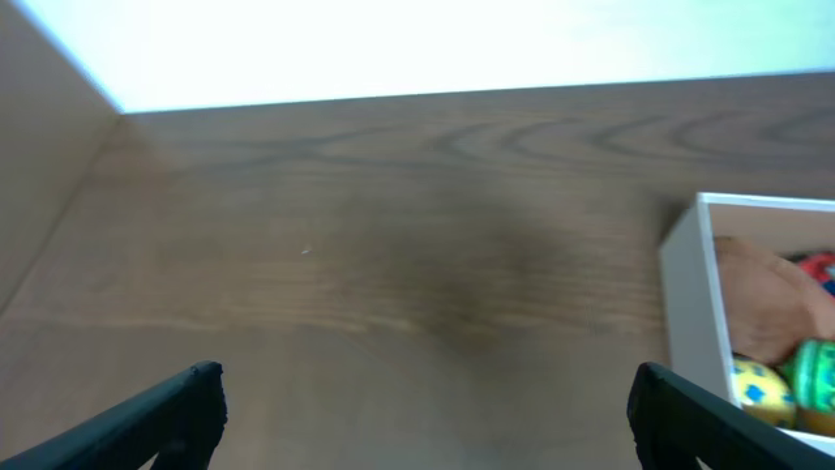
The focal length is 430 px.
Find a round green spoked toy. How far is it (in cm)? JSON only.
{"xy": [810, 367], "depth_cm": 29.6}
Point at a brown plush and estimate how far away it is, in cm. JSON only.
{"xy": [778, 304], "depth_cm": 31.9}
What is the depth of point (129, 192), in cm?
58.6
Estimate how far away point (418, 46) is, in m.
0.55
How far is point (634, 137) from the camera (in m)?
0.52
